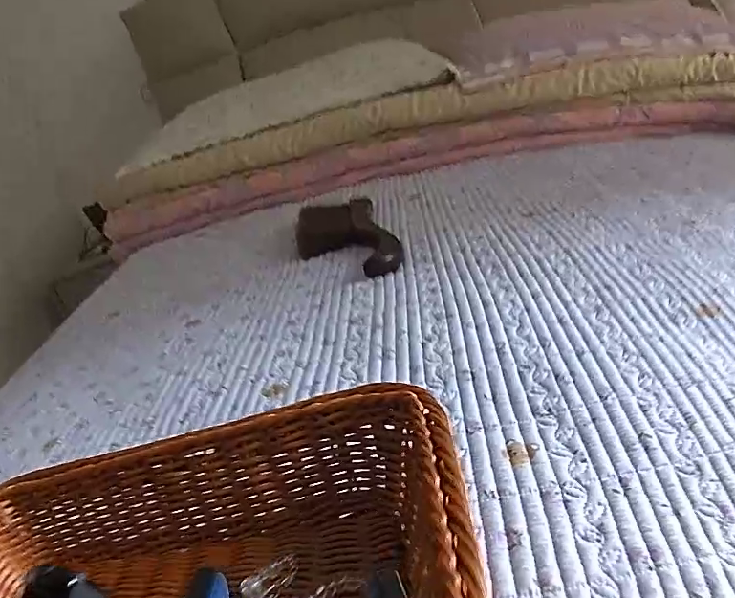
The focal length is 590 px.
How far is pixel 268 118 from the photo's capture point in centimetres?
112.1

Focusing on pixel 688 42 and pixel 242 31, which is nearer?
pixel 688 42

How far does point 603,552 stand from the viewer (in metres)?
0.240

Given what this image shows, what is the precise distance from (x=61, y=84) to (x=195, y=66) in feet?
1.837

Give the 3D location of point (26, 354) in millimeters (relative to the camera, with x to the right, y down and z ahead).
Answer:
(-1004, 124, 1534)

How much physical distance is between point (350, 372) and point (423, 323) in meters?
0.083

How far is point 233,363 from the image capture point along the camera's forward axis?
0.518m

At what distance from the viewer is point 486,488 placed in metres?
0.299

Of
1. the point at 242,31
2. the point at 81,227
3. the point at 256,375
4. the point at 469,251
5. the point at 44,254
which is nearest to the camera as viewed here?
the point at 256,375

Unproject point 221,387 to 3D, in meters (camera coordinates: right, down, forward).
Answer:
(-0.123, 0.073, 0.481)

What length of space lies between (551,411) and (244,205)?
0.863m

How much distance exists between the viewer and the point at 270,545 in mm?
275

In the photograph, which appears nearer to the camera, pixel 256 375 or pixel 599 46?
pixel 256 375

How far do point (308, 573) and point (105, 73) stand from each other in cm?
191.8

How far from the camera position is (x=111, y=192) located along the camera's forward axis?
1147 millimetres

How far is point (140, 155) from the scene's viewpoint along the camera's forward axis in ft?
3.836

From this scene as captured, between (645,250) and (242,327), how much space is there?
412 mm

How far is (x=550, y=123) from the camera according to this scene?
3.365 ft

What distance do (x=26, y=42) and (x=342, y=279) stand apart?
1783 millimetres

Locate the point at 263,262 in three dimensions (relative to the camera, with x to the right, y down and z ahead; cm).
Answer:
(-13.7, -5.0, 78.1)

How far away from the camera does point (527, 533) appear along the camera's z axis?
0.860 feet

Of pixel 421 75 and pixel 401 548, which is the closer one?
pixel 401 548

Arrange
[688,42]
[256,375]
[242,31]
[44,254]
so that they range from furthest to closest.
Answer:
[44,254] > [242,31] > [688,42] > [256,375]
